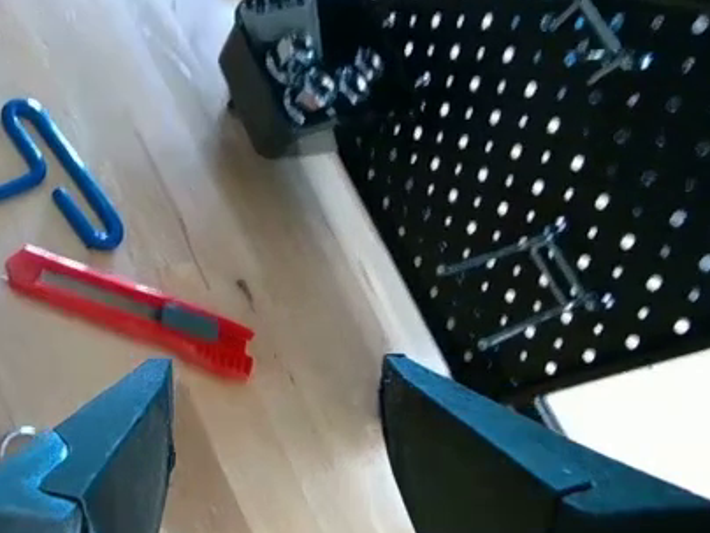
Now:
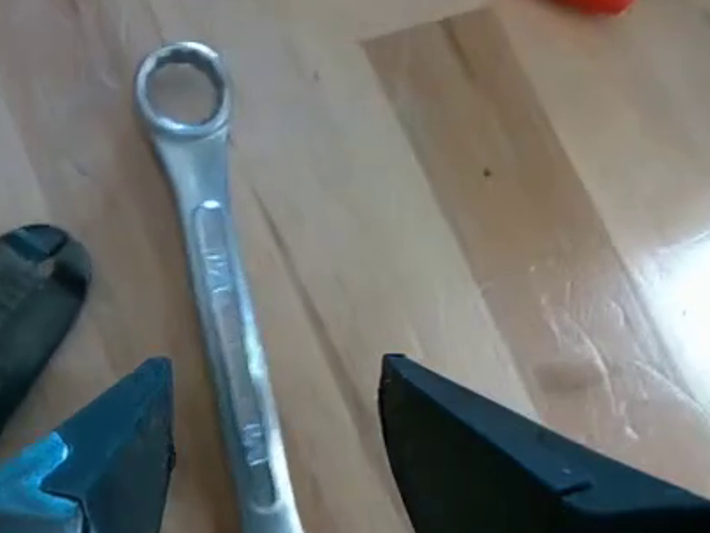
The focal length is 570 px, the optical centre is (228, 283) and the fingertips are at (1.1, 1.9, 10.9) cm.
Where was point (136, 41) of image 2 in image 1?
out of view
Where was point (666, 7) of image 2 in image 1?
[273, 373]
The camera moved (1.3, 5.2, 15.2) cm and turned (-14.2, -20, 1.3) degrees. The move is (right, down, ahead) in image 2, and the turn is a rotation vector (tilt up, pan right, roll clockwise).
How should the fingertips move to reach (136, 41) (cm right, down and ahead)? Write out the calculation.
Match in image 1: out of view, so can't triangulate
Depth by eye: about 13.3 cm
Right of the camera = (x - centre x) * depth / focal length = (136 - 228) * 13.3 / 570 = -2.1 cm
Down from the camera = (y - centre y) * depth / focal length = (41 - 283) * 13.3 / 570 = -5.6 cm
Offset = (right, down, depth) - fingertips = (-2.1, -5.6, 13.3) - (1.1, 1.9, 10.9) = (-3.2, -7.5, 2.4) cm
Between the fingers? no
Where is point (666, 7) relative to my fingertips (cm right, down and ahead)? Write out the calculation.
Match in image 1: (273, 373)
Lens distortion: small
Without the rotation = (273, 373) rotated by (14.2, 20, -1.3) degrees = (488, 228)
Shift in y = 228 - 7 = 221 px
Pixels from centre = 228 - 283 = -55 px
Depth = (focal length * move down - pixels from centre * move ahead) / shift = (570 * 5.2 - (-55) * 15.2) / 221 = (2964 - (-836)) / 221 = 3800 / 221 = 17.2 cm
Right of the camera: about 13.4 cm
Down from the camera: about -8.4 cm
Offset = (right, down, depth) - fingertips = (13.4, -8.4, 17.2) - (1.1, 1.9, 10.9) = (12.3, -10.3, 6.3) cm
Between the fingers? no
